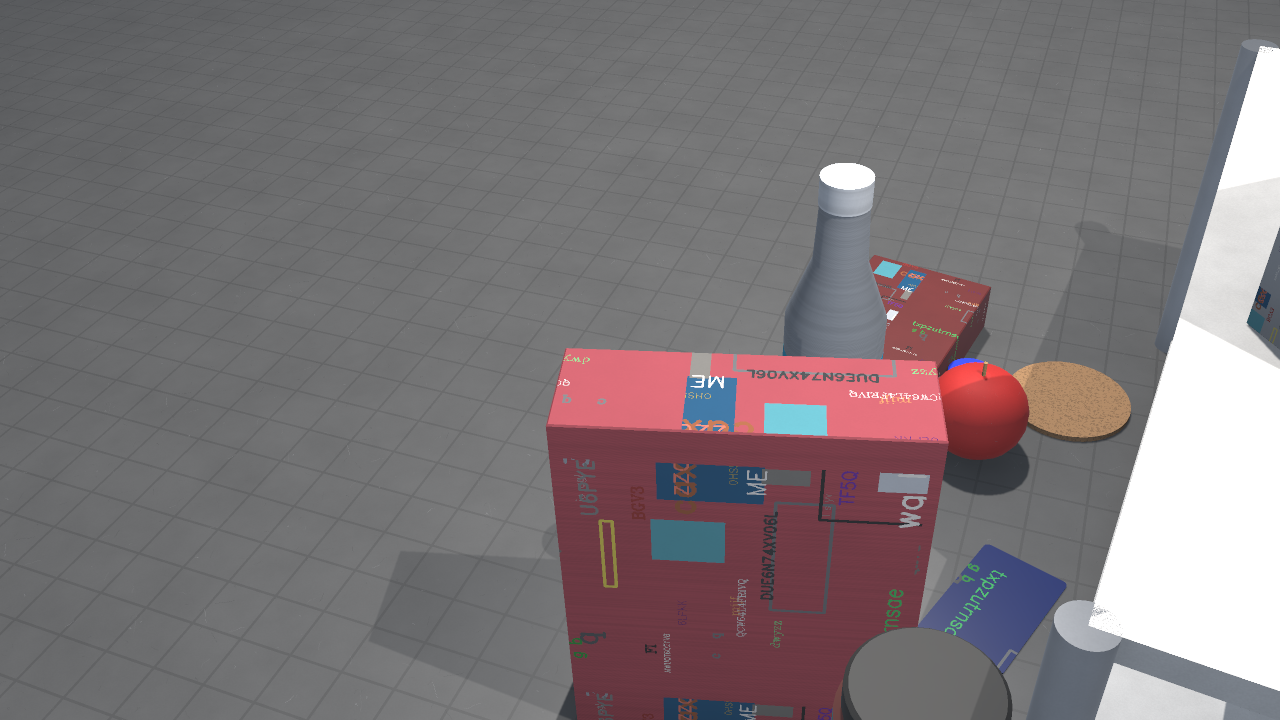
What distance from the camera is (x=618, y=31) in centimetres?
140.9

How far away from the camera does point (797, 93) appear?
4.127 feet

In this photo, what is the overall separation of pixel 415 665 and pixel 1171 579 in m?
0.427

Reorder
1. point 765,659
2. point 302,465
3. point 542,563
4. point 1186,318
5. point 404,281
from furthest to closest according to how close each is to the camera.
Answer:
point 404,281
point 302,465
point 542,563
point 765,659
point 1186,318

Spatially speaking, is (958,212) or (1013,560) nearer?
(1013,560)

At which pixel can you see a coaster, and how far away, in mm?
(1073,401), 837 mm

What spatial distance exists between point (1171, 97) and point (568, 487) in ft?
3.144

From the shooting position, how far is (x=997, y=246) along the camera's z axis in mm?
1008

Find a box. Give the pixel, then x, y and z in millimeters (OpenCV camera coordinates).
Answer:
[737,525], at (45, 76, 539)

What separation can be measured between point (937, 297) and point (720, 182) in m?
0.296

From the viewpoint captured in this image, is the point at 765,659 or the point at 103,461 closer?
the point at 765,659

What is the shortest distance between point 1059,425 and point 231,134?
0.869 m

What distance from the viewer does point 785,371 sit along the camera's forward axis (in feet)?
1.764

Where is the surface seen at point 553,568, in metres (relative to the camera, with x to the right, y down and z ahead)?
(-0.054, 0.130, 0.733)

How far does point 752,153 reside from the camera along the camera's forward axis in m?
1.155

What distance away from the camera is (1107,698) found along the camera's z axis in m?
0.629

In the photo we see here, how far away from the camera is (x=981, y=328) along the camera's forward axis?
2.985 ft

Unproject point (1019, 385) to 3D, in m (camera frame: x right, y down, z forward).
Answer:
(0.250, 0.017, 0.777)

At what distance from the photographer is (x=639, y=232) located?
1.045 metres
